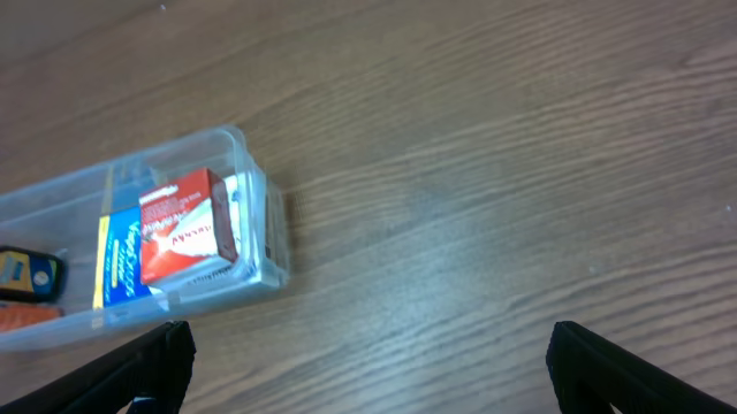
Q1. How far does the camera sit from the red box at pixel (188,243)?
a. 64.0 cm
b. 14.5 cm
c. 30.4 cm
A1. c

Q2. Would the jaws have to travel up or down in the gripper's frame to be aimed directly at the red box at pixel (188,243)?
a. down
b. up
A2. a

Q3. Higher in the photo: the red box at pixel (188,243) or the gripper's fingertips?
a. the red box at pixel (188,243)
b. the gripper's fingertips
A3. a

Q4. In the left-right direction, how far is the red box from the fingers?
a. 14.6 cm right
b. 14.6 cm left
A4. b

